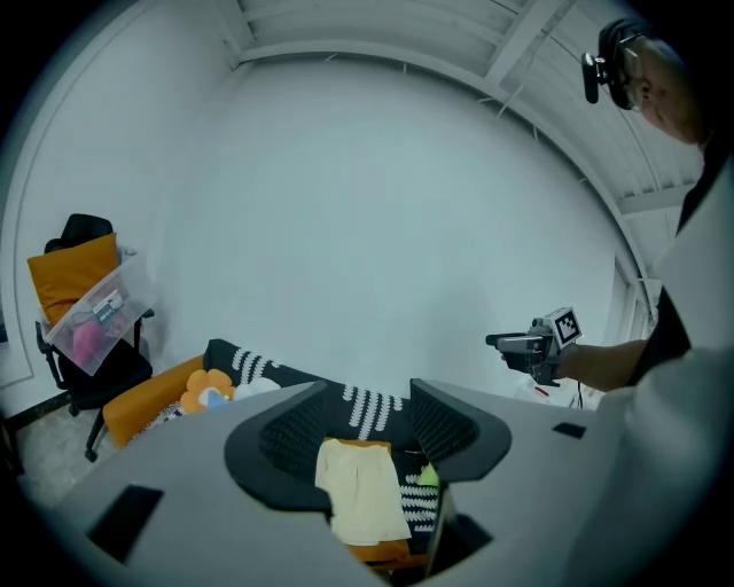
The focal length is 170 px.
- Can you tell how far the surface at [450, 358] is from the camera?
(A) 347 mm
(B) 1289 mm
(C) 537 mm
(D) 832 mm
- (D) 832 mm
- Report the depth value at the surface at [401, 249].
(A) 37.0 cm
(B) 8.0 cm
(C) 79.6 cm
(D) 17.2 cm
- (C) 79.6 cm
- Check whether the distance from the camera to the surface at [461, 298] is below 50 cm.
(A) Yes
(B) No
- (B) No
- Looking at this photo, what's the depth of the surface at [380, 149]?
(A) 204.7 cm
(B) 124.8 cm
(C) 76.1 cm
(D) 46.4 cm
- (C) 76.1 cm
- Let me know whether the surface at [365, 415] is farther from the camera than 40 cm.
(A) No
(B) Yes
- (B) Yes
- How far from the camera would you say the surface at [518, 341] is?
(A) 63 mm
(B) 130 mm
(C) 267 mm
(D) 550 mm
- (C) 267 mm
